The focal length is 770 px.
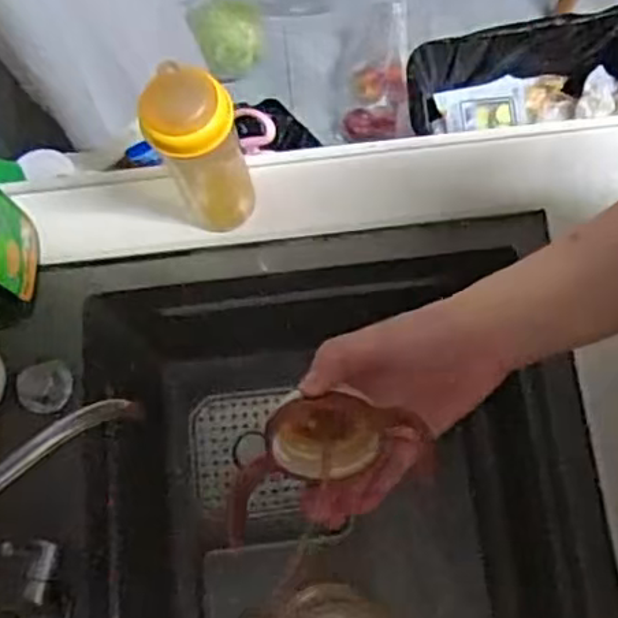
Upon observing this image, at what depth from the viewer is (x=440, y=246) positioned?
0.622 meters

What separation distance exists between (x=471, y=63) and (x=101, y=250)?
1.417 feet

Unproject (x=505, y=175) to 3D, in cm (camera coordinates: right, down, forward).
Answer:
(16.1, -10.9, 62.3)

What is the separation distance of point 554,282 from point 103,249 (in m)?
0.361

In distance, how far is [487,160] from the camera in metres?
0.626

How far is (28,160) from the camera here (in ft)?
2.415

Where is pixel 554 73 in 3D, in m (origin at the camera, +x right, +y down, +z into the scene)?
(0.268, -0.257, 0.828)

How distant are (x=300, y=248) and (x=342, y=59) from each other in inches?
37.72

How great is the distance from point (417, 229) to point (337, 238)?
6.6 cm

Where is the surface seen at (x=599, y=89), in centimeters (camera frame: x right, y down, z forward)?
(31.8, -24.0, 82.6)

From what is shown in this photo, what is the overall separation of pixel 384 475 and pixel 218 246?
0.236 m

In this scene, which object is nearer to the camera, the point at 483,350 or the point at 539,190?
the point at 483,350

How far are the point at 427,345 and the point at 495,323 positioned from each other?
0.043 metres

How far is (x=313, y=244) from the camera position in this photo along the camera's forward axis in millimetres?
626

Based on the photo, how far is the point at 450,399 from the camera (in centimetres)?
47.2

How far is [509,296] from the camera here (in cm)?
44.9

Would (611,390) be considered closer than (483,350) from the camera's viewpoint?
No

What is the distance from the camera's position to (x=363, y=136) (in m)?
1.420

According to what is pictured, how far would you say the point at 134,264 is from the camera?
63.3 cm

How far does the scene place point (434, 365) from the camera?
45.3 cm
